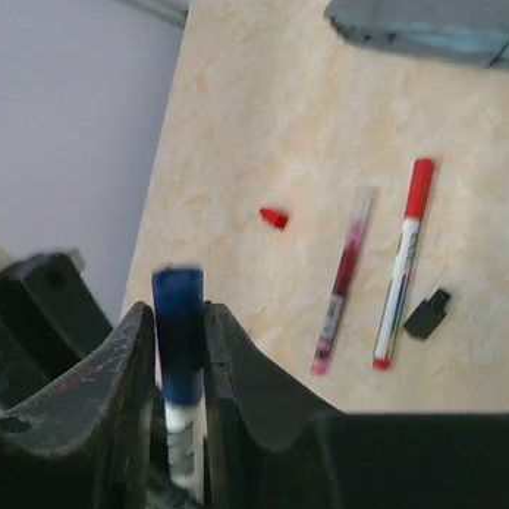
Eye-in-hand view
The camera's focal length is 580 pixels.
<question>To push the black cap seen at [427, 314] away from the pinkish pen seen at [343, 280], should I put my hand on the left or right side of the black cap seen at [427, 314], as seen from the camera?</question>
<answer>Left</answer>
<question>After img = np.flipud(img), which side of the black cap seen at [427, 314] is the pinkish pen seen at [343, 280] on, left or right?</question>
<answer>Left</answer>
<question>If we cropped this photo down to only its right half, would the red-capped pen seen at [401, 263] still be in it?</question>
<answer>Yes</answer>
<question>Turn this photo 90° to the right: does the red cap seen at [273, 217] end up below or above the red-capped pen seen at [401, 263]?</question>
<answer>Above</answer>
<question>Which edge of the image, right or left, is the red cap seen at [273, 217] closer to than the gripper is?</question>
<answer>Right</answer>
